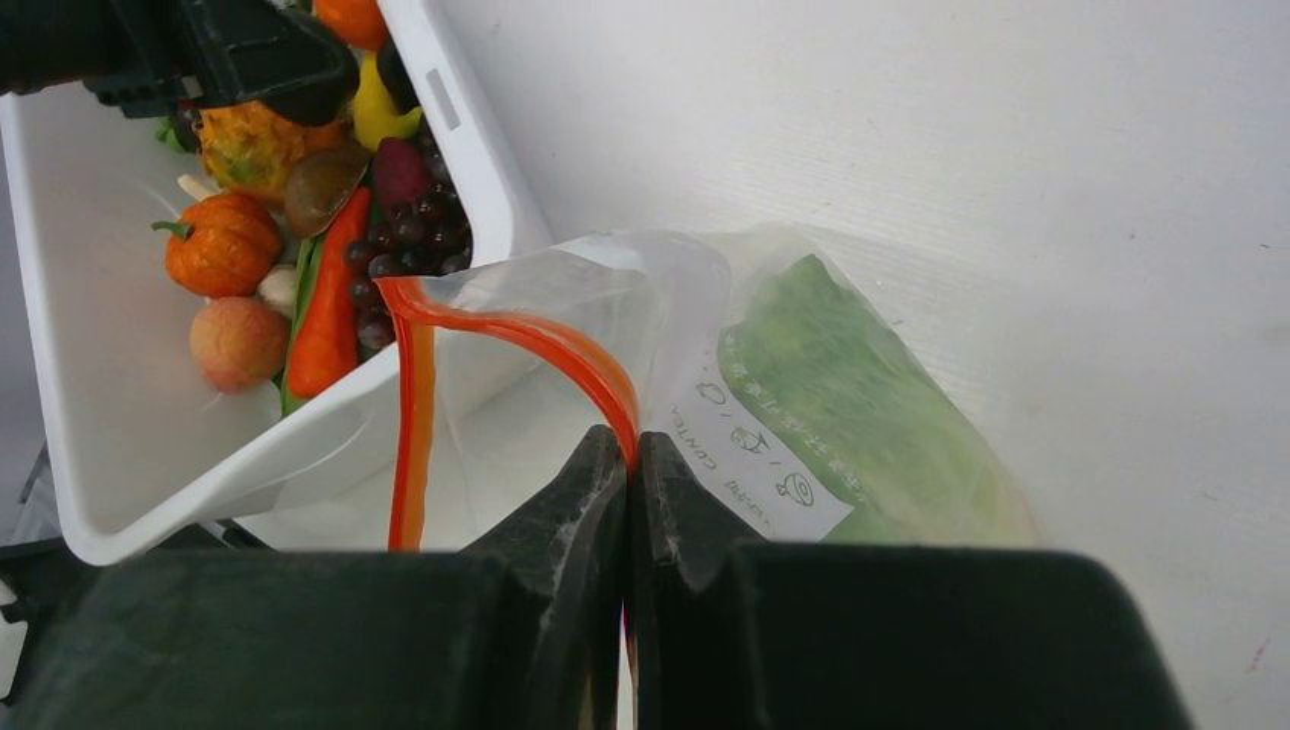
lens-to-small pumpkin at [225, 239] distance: 45.3 centimeters
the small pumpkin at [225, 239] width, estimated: 7.7 centimeters
